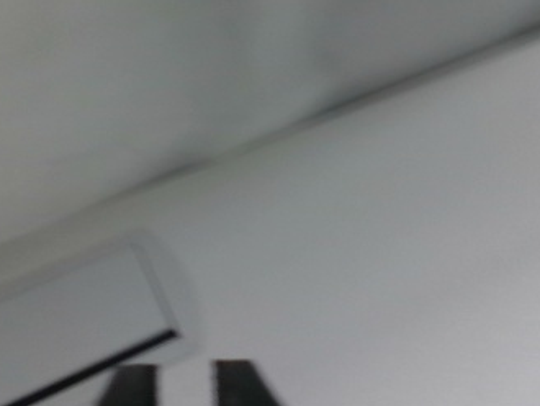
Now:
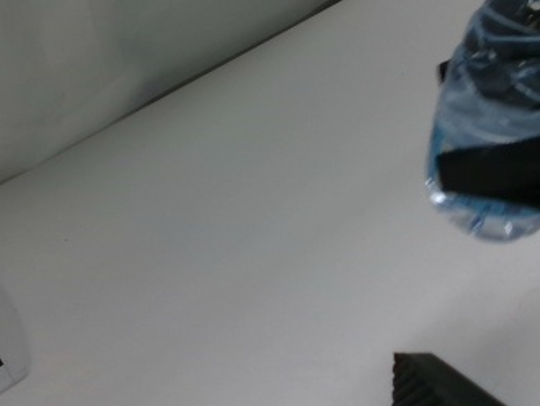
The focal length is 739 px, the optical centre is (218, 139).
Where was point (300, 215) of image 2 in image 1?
[477, 247]
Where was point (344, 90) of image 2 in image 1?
[534, 127]
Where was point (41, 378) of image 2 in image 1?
[213, 358]
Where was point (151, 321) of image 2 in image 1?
[320, 324]
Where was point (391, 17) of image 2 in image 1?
out of view
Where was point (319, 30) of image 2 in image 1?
[512, 61]
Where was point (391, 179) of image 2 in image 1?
out of view
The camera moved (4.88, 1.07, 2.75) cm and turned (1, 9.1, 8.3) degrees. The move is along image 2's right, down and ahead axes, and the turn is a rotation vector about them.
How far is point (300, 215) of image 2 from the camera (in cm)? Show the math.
Match in image 1: (477, 247)
Lens distortion: small
Corrected for the turn = (477, 247) rotated by (-1, -9.1, -8.3) degrees = (365, 227)
Shift in x = 365 − 300 = 65 px
Pixels from centre = 365 − 218 = 147 px
Depth = (focal length × move right − pixels from centre × move ahead) ÷ shift = (739 × 4.88 − 147 × 2.75) ÷ 65 = (3606.32 − 404.25) ÷ 65 = 3202.07 ÷ 65 = 49.3 cm
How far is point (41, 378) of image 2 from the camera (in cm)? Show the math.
Match in image 1: (213, 358)
Lens distortion: small
Corrected for the turn = (213, 358) rotated by (-1, -9.1, -8.3) degrees = (128, 381)
Shift in x = 128 − 41 = 87 px
Pixels from centre = 128 − 218 = -90 px
Depth = (focal length × move right − pixels from centre × move ahead) ÷ shift = (739 × 4.88 − (-90) × 2.75) ÷ 87 = (3606.32 − (-247.5)) ÷ 87 = 3853.82 ÷ 87 = 44.3 cm
